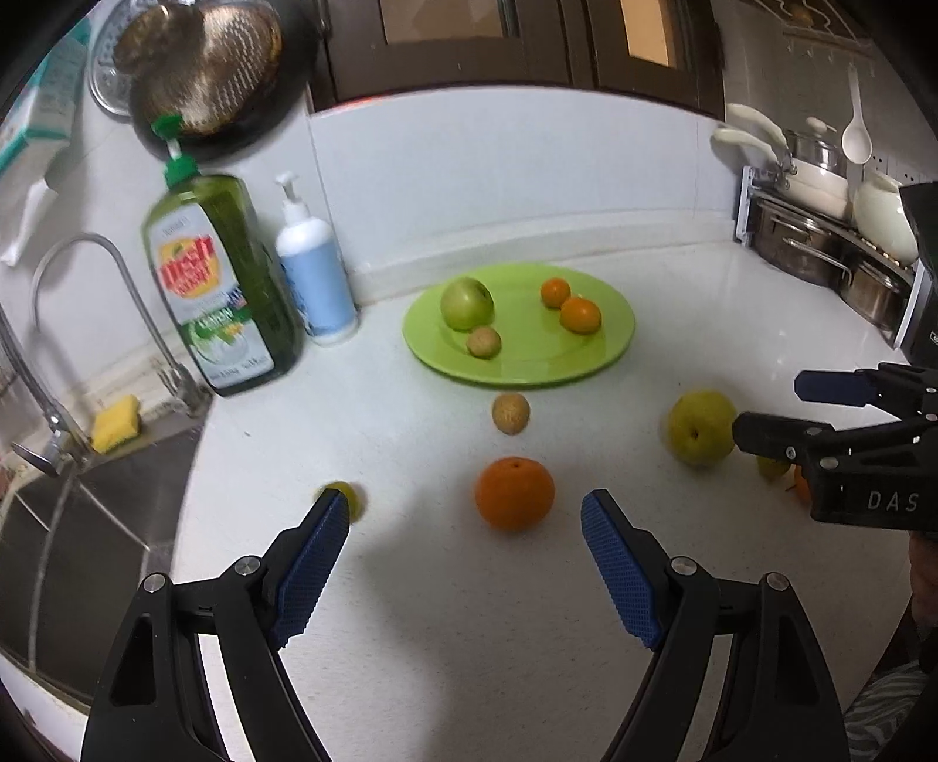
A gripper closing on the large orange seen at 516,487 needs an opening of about 1.6 inches.
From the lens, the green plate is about 11.9 inches away.
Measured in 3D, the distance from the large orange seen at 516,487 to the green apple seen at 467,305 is 7.5 inches.
